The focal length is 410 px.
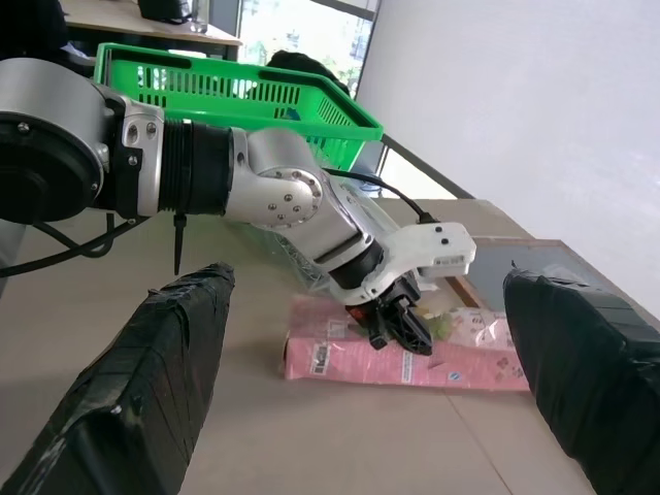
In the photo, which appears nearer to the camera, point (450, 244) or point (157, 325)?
point (157, 325)

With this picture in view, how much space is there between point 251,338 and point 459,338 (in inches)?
7.46

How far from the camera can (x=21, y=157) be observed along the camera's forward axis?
18.0cm

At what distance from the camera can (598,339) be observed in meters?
0.067

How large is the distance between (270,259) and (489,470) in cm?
30.4

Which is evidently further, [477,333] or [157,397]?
[477,333]

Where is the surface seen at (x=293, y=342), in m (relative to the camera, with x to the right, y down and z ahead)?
(-0.028, 0.078, 0.334)

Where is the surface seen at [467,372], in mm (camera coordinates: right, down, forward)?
(126, 112, 366)

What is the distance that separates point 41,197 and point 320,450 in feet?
0.822

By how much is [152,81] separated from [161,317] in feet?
2.387

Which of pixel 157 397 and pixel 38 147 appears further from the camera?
pixel 38 147

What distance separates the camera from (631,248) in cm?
65.0

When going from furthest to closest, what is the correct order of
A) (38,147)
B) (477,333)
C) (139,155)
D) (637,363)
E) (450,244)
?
(477,333) > (450,244) > (139,155) > (38,147) > (637,363)

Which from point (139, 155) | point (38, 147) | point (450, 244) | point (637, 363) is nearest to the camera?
point (637, 363)

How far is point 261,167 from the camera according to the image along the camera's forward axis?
0.238 m

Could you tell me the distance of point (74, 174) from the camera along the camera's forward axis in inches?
7.51

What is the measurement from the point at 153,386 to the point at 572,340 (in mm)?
72

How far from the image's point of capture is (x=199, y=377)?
0.259 feet

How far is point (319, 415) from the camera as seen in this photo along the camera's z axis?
0.333 meters

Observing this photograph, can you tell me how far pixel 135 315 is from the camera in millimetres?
72

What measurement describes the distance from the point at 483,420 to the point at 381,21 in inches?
41.54

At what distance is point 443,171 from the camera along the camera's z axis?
0.936 meters

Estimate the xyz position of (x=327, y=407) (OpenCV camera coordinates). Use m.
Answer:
(0.000, 0.133, 0.339)
